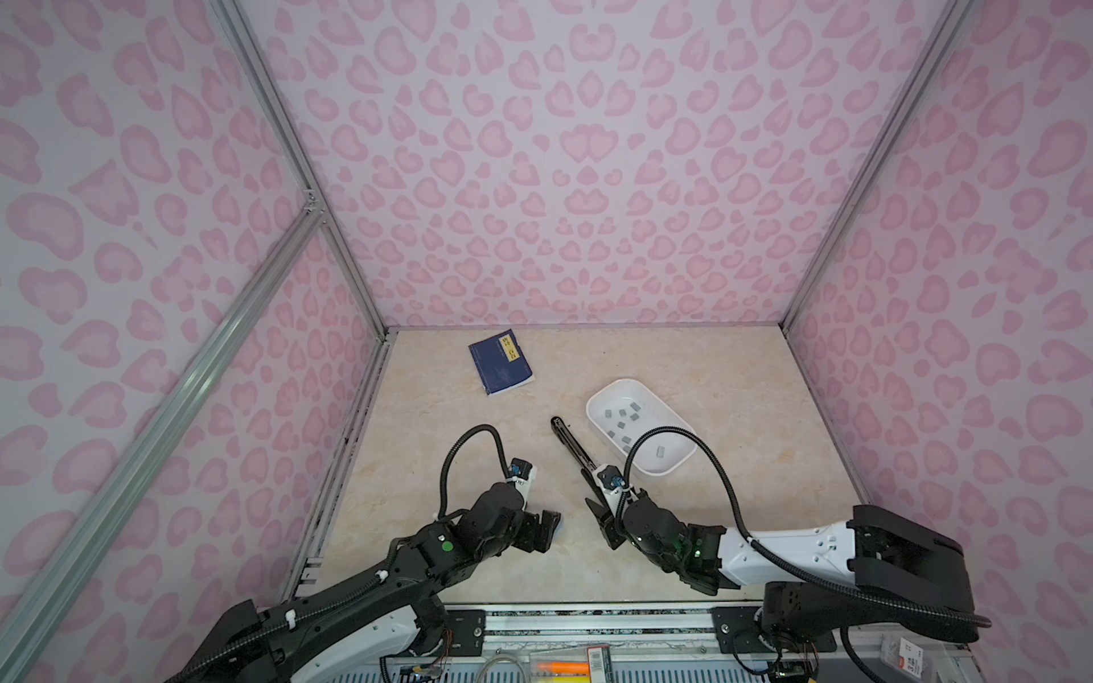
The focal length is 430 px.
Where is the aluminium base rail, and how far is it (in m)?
(697, 622), 0.765 m
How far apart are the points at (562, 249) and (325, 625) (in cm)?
87.6
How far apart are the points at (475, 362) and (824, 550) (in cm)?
88.0
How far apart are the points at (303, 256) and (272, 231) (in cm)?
10.9
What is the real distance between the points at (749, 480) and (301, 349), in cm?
102.6
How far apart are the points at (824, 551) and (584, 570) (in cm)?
46.2
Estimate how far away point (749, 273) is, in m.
1.130
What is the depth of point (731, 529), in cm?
60.3
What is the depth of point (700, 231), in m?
1.042
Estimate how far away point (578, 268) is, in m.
1.117
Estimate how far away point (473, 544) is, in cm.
61.3
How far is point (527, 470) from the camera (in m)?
0.737
